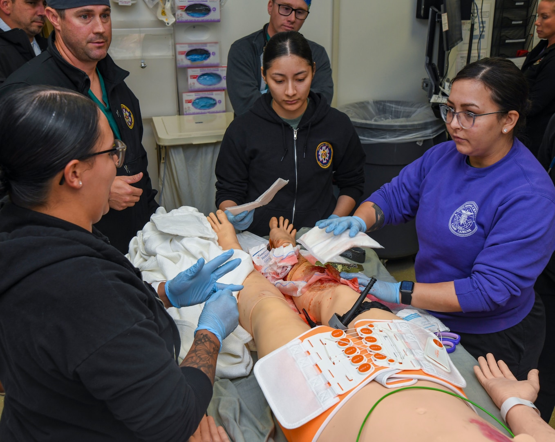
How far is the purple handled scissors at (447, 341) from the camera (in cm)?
144.5
